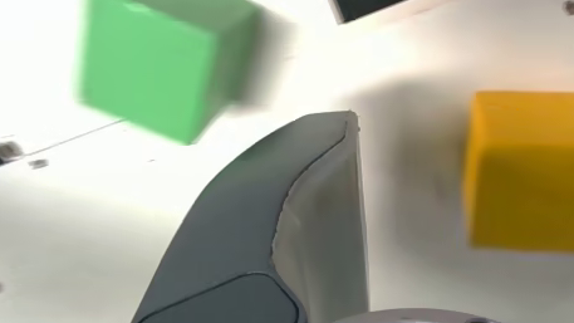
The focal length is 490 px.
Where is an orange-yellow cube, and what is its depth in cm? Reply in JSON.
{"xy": [541, 171], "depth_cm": 13.9}
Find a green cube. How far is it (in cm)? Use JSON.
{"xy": [160, 47], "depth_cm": 14.0}
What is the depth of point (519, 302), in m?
0.23
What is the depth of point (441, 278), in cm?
22.4
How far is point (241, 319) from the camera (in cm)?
7.0
